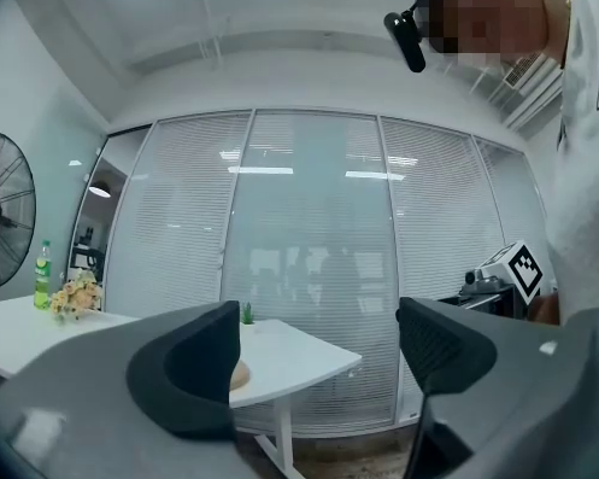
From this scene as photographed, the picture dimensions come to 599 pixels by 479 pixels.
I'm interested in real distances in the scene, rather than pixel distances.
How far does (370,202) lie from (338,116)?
2.679 ft

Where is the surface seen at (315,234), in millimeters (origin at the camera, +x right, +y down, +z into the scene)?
(95, -29, 1108)

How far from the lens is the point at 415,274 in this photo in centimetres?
100.8

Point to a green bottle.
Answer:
[43, 274]

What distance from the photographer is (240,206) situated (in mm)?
1179

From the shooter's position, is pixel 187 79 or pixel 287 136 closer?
pixel 287 136

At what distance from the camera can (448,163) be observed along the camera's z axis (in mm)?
1136

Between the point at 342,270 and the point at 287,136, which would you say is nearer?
the point at 342,270

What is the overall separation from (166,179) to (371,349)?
6.209ft

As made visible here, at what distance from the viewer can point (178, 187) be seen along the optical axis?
1264mm

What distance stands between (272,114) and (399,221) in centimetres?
133.4

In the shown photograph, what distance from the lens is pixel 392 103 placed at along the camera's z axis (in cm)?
127.4

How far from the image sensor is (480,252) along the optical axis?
0.982 m

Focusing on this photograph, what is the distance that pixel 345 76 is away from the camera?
1366 mm

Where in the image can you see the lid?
(238, 371)

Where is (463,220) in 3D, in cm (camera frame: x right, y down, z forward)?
(122.7, -10.9, 104.0)

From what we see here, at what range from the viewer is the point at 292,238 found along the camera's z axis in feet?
3.657

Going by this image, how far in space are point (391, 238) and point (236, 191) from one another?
3.520 feet

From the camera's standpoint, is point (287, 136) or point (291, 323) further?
point (287, 136)
